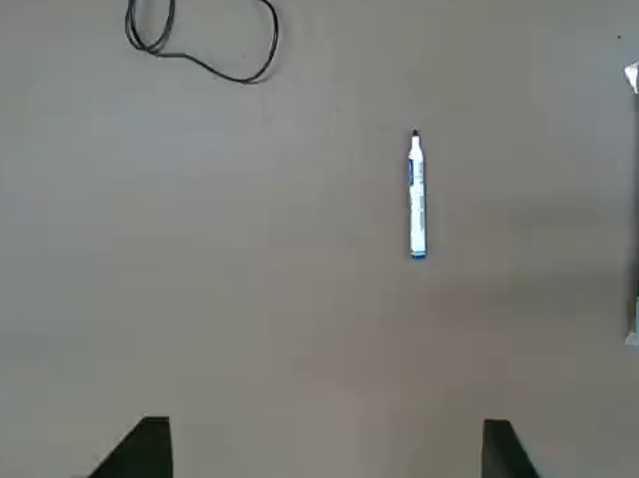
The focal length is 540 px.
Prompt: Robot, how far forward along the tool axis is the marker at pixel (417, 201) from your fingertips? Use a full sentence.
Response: The forward distance from the fingertips along the tool axis to the marker at pixel (417, 201) is 16.8 inches.

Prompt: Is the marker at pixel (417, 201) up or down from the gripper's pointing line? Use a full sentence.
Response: To aim directly at the marker at pixel (417, 201), the end effector must shift, in its own frame, up.

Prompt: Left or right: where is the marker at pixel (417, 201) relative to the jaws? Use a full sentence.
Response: In this image, the marker at pixel (417, 201) sits on the gripper's right.

